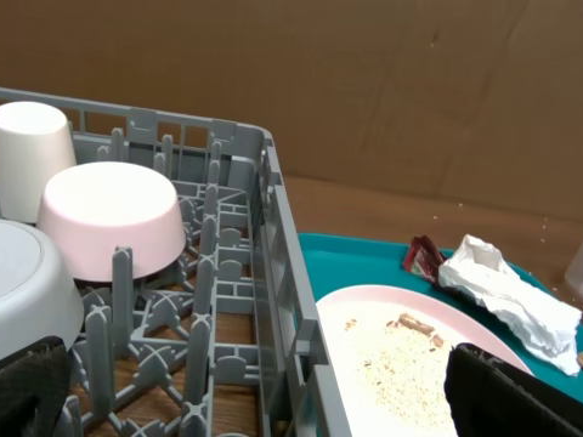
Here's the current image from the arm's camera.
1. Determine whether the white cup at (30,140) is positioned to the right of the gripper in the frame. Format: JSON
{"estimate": false}
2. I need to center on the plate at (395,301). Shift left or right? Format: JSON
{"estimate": "right"}
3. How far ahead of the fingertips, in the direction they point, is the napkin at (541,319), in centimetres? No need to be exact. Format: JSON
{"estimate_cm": 22}
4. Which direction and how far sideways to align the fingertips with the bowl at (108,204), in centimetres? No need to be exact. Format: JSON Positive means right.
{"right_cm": -11}
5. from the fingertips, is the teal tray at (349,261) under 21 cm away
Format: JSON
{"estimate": false}
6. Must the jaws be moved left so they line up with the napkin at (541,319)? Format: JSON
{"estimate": false}
